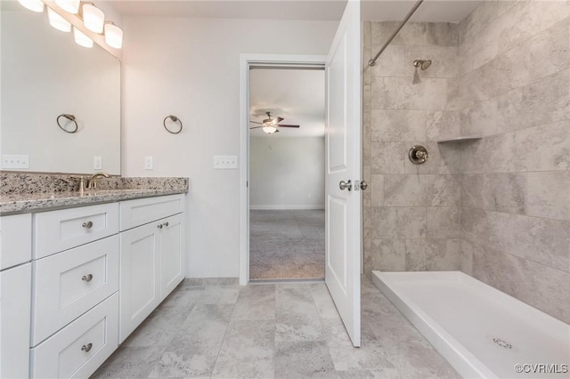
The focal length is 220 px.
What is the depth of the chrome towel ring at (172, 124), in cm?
188.2
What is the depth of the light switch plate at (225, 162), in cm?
192.4
